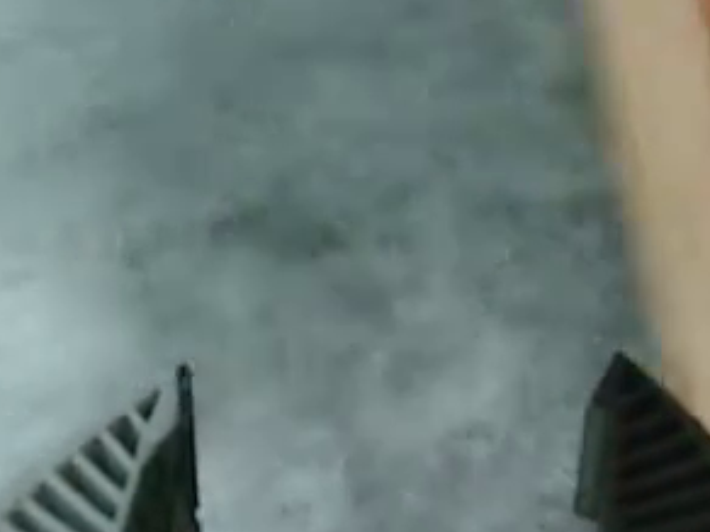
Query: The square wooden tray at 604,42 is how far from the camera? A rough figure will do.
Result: around 11 cm
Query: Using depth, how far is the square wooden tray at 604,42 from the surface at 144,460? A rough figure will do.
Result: around 6 cm
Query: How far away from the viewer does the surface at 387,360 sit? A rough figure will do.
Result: around 13 cm
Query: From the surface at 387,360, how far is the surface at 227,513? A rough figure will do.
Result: around 3 cm
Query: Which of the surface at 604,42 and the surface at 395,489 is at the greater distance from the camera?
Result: the surface at 395,489
